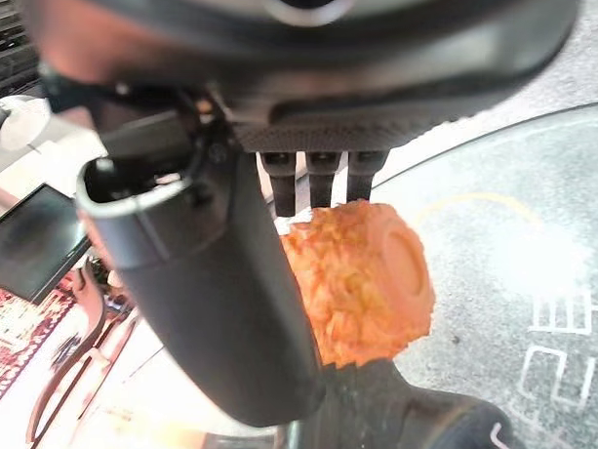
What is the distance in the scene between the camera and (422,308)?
0.546 ft

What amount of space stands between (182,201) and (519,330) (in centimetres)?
48.9

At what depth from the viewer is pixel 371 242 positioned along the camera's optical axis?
0.149 meters

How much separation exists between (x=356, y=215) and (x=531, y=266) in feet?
1.401

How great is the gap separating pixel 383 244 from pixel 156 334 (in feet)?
0.377

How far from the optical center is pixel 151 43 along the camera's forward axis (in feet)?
0.138

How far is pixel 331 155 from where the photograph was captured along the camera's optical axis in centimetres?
10.6

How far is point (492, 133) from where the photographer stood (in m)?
0.671

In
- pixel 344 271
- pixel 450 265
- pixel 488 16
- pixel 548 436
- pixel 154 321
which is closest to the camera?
pixel 488 16

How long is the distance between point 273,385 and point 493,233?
557mm

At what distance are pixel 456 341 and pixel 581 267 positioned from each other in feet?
0.619

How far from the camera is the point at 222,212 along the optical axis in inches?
2.30

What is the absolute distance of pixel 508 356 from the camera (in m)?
0.387

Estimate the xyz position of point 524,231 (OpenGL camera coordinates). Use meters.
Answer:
(0.360, -0.012, -0.476)

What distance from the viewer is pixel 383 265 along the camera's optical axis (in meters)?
0.150

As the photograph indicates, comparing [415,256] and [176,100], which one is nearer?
[176,100]

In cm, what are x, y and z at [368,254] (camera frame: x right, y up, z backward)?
(3.5, -1.5, -14.8)

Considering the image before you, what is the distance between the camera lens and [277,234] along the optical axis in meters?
0.076

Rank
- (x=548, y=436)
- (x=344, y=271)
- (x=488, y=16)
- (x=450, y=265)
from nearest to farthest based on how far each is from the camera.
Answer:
(x=488, y=16) → (x=344, y=271) → (x=548, y=436) → (x=450, y=265)

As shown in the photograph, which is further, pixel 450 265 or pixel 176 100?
pixel 450 265

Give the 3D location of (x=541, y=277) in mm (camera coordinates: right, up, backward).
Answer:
(340, -75, -414)

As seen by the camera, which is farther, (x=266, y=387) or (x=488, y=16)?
(x=266, y=387)
